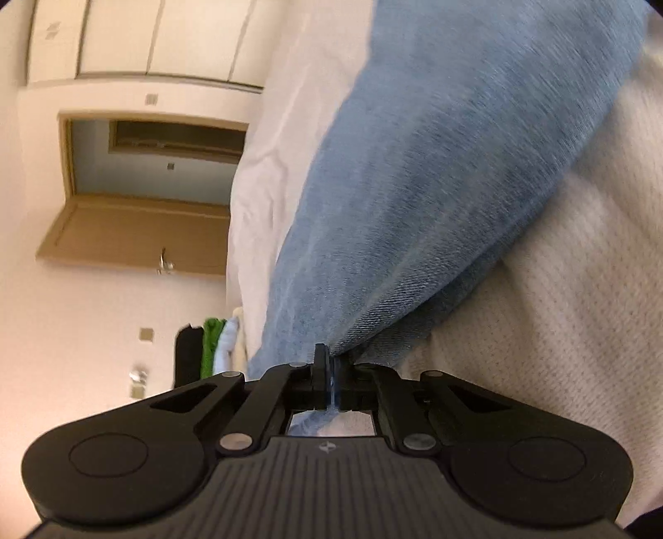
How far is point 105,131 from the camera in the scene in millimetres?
2365

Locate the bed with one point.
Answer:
(559, 331)

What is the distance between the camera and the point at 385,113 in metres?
0.130

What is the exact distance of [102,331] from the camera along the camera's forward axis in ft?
5.024

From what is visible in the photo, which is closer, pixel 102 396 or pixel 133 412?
pixel 133 412

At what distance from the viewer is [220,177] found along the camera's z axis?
10.996ft

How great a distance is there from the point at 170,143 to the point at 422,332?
380.1cm

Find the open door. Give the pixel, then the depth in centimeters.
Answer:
(136,232), 200.7 centimeters

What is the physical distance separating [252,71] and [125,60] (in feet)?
3.285

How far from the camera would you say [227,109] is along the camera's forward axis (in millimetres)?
1934

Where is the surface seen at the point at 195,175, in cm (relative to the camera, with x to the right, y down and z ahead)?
(-160.4, -125.9, 324.4)

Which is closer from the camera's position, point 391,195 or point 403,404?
point 403,404

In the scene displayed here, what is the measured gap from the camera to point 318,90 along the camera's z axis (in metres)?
0.388

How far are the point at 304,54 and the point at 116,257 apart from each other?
200.9 cm

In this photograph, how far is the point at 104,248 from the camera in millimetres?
1810

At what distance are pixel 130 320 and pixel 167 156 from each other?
7.222 feet

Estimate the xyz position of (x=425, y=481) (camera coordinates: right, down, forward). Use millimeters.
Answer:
(17, 36, 45)

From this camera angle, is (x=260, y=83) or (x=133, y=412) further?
(x=260, y=83)

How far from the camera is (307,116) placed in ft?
1.359
